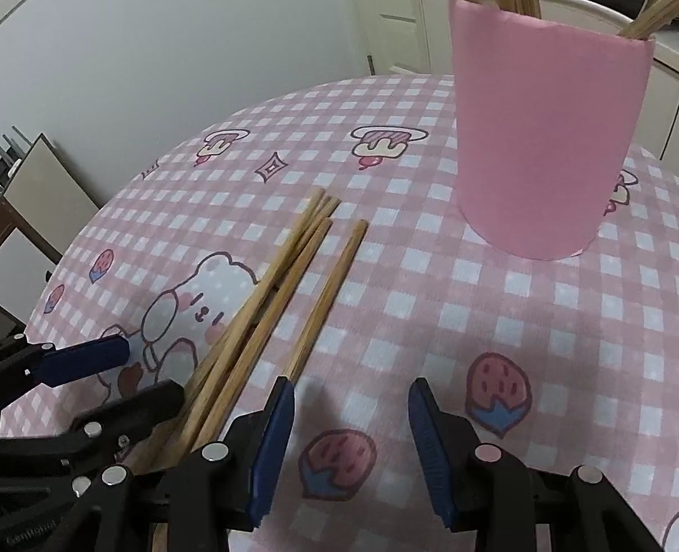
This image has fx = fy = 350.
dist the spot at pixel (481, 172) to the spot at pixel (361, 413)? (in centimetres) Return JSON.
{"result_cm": 11.0}

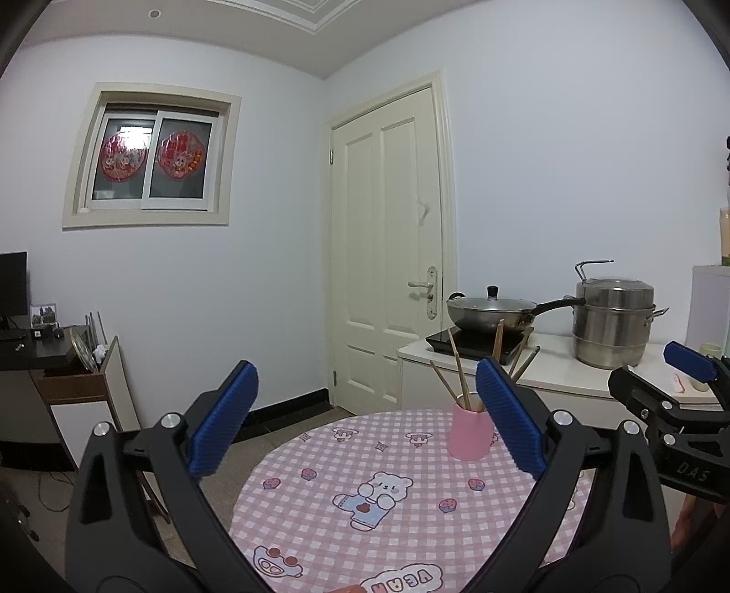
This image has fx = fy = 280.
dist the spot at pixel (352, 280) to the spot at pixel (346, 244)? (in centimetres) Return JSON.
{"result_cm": 23.5}

